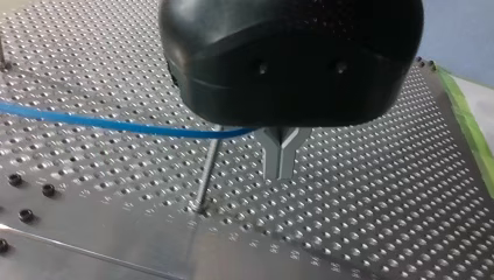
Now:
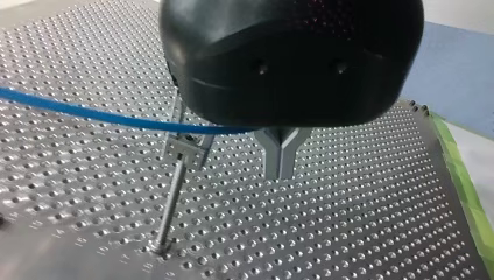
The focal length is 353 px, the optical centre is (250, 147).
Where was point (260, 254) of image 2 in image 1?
[290, 208]
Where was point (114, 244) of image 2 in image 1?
[159, 206]
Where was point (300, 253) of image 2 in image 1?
[326, 205]
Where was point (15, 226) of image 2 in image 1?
[66, 196]
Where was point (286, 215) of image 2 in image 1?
[309, 172]
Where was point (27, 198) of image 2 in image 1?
[71, 171]
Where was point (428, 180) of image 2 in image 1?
[439, 132]
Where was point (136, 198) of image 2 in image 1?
[171, 165]
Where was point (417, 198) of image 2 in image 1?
[431, 150]
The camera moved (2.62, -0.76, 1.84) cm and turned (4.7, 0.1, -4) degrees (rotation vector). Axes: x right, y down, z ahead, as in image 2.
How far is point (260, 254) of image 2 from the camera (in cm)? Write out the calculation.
Match in image 1: (290, 208)
Lens distortion: small
Without the rotation = (290, 208) rotated by (-4.7, -0.1, 4) degrees = (285, 241)
Parallax in x = 285 - 260 = 25 px
Pixels from centre = 285 - 250 = 35 px
Depth = (focal length * move right - pixels from centre * move ahead) / parallax = (353 * 2.62 - 35 * 1.84) / 25 = (924.86 - 64.4) / 25 = 860.46 / 25 = 34.4 cm
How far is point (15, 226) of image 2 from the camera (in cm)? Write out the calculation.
Match in image 1: (66, 196)
Lens distortion: small
Without the rotation = (66, 196) rotated by (-4.7, -0.1, 4) degrees = (59, 213)
Parallax in x = 59 - 15 = 44 px
Pixels from centre = 59 - 250 = -191 px
Depth = (focal length * move right - pixels from centre * move ahead) / parallax = (353 * 2.62 - (-191) * 1.84) / 44 = (924.86 - (-351.44)) / 44 = 1276.3 / 44 = 29.0 cm
